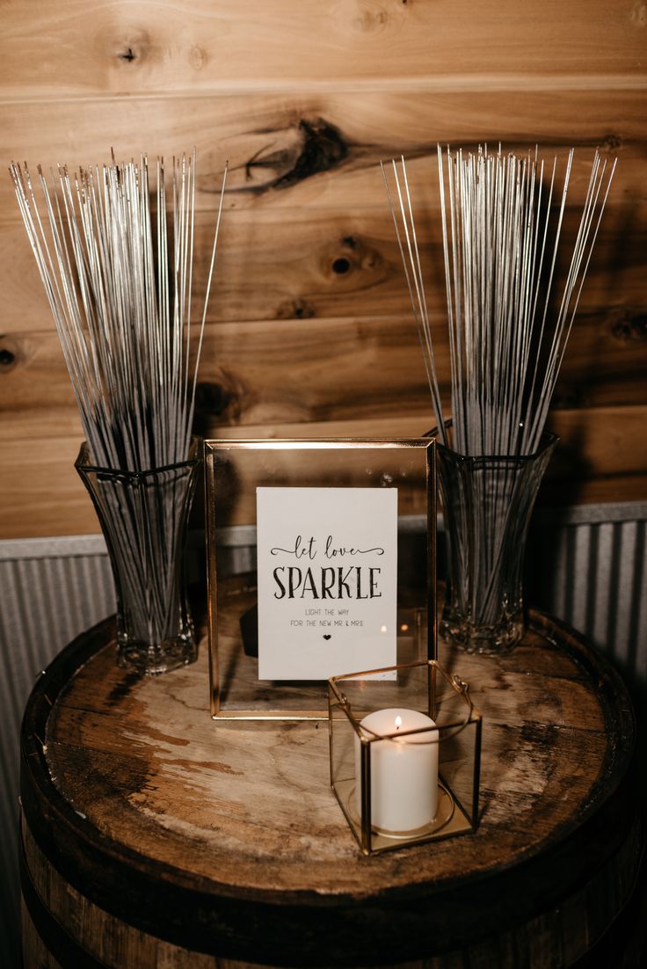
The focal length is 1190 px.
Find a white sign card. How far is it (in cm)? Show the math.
Position in the image: (326, 580)
Edge pixels: (319, 677), (332, 487)
Span in pixels = sqrt((332 - 319)^2 + (677 - 487)^2) = 190 px
Real span: about 17.5 cm
Distance from the camera = focal length * real span / span in pixels = 1190 * 17.5 / 190 = 109.6 cm
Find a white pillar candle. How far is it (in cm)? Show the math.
Position in the image: (400, 770)
Edge pixels: (398, 708), (402, 830)
Span in pixels = sqrt((402 - 398)^2 + (830 - 708)^2) = 122 px
Real span: about 9.9 cm
Distance from the camera = focal length * real span / span in pixels = 1190 * 9.9 / 122 = 96.6 cm
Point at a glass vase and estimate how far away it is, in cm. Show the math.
Position in the image: (148, 557)
Edge pixels: (138, 472), (161, 672)
Span in pixels = sqrt((161 - 138)^2 + (672 - 472)^2) = 201 px
Real span: about 19.8 cm
Distance from the camera = focal length * real span / span in pixels = 1190 * 19.8 / 201 = 117.2 cm
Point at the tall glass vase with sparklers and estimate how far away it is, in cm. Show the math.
Position in the image: (131, 373)
Edge pixels: (112, 163), (162, 672)
Span in pixels = sqrt((162 - 112)^2 + (672 - 163)^2) = 511 px
Real span: about 50.0 cm
Distance from the camera = focal length * real span / span in pixels = 1190 * 50.0 / 511 = 116.4 cm
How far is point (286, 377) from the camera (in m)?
1.40
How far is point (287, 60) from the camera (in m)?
1.29
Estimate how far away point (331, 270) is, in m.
1.37
